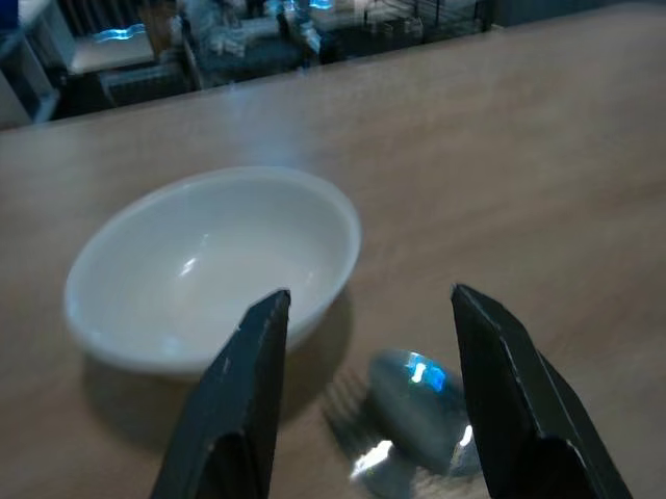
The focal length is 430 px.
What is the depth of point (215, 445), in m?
0.064
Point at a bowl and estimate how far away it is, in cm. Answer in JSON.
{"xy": [162, 285], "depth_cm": 24.2}
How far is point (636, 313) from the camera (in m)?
0.223
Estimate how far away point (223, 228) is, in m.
0.263
